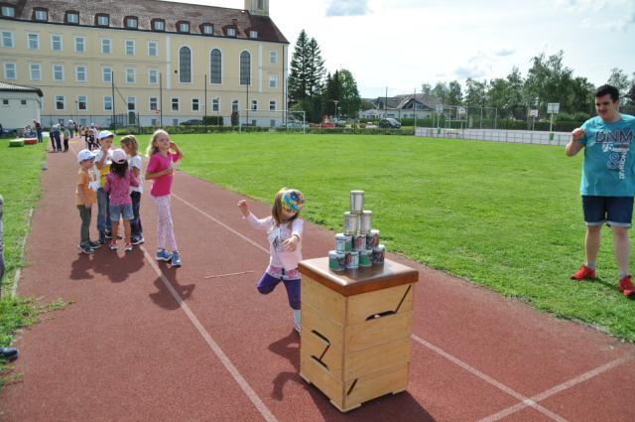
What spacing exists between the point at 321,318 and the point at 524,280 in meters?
4.18

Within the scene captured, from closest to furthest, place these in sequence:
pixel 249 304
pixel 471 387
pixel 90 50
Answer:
pixel 471 387 → pixel 249 304 → pixel 90 50

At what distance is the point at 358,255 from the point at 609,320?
3.53 metres

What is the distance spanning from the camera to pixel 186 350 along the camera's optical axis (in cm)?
481

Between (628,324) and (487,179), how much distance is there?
1331 cm

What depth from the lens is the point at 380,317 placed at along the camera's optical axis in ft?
12.3

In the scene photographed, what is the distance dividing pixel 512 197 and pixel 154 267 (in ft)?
34.8

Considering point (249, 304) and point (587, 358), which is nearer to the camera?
point (587, 358)

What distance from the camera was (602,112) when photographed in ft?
20.5

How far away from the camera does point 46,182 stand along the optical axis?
16.9 meters

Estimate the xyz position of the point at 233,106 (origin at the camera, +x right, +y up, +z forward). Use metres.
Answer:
(-13.55, 16.84, 77.69)

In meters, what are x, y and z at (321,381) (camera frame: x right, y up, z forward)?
(0.04, -1.41, 3.98)

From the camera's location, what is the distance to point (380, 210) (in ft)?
39.5

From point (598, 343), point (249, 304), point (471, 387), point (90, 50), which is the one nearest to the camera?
point (471, 387)

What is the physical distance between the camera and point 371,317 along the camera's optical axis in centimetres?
373

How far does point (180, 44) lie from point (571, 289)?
7522 centimetres

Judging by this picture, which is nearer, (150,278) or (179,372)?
(179,372)

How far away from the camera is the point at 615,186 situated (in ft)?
20.4

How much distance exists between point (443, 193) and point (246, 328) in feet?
34.8

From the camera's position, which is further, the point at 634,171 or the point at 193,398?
the point at 634,171

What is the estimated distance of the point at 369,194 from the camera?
1445 cm

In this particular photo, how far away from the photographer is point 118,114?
70125 millimetres

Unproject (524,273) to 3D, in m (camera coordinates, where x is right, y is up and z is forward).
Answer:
(3.09, -0.93, 7.19)
